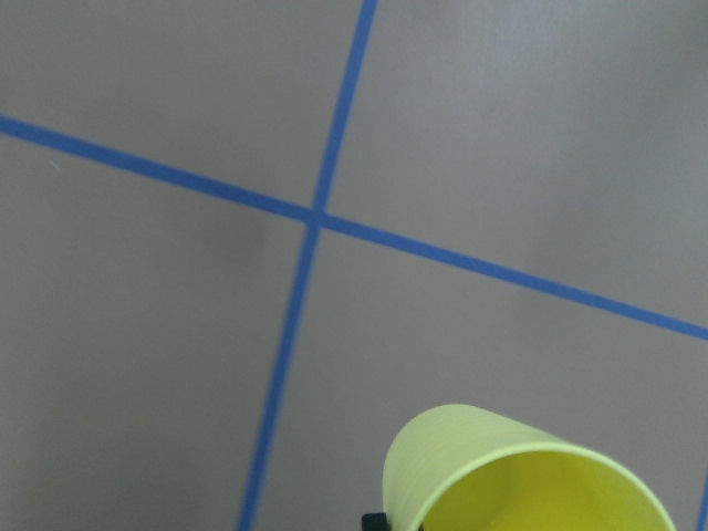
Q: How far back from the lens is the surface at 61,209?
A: Approximately 29.7 cm
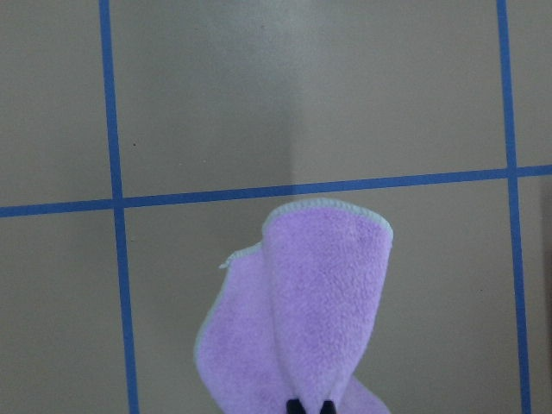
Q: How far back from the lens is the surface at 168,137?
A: Approximately 40.2 cm
